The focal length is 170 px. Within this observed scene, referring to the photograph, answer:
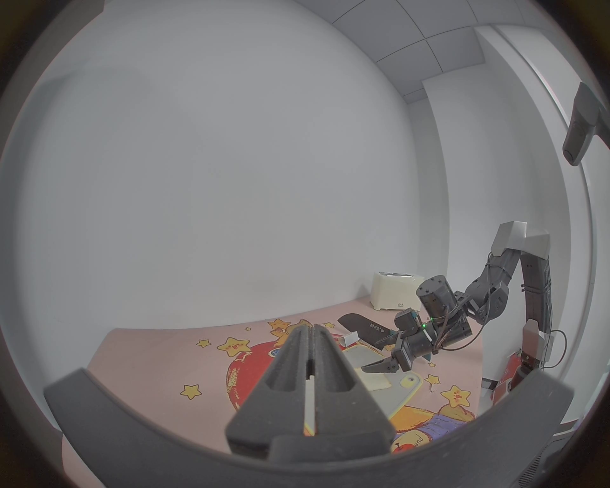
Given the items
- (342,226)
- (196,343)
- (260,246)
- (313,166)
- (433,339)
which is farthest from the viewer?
(342,226)

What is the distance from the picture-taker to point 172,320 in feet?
1.174

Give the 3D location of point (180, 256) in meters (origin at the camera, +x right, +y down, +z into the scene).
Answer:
(-0.334, 0.035, 0.378)

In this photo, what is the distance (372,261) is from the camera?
0.895 metres

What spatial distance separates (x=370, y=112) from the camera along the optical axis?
91.3cm

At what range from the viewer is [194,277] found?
401mm

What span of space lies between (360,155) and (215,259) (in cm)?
85.9

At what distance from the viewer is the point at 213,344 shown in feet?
1.122

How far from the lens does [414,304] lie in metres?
0.638

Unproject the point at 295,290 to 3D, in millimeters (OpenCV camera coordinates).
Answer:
(-34, 175, 597)

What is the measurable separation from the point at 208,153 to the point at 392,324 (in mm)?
832

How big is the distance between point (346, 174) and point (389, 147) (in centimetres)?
64.9

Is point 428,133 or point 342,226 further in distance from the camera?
point 428,133

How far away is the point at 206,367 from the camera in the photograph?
25.8 centimetres

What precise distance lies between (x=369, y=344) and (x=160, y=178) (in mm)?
730

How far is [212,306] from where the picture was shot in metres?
0.428

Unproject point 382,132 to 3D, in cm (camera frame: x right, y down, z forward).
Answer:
(56.5, -80.9, 99.4)

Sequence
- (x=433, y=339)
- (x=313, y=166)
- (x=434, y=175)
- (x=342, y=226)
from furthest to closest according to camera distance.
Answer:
1. (x=434, y=175)
2. (x=342, y=226)
3. (x=313, y=166)
4. (x=433, y=339)

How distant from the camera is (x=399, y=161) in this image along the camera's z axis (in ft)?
3.735

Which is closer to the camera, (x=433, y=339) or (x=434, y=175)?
(x=433, y=339)

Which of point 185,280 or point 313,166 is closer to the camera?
point 185,280

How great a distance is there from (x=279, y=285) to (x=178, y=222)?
36.8 cm

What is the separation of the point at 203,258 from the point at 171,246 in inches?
3.75
